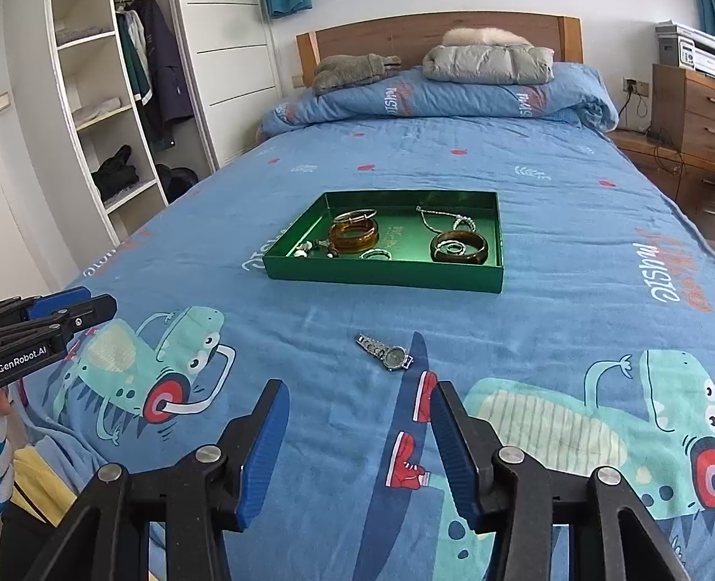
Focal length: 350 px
distance the surface at (x=439, y=494) to the surface at (x=277, y=150)	1.192 metres
the surface at (x=285, y=496) depth value	0.230 metres
the surface at (x=511, y=368)/the surface at (x=293, y=331) farther from lens	The surface at (x=293, y=331)
the surface at (x=439, y=494) depth value	0.211 metres
the surface at (x=210, y=26) vs the surface at (x=200, y=258) farther	The surface at (x=210, y=26)
the surface at (x=277, y=150) observed depth	1.150 metres
Euclidean the surface at (x=210, y=26)–the surface at (x=511, y=368)	1.953 metres
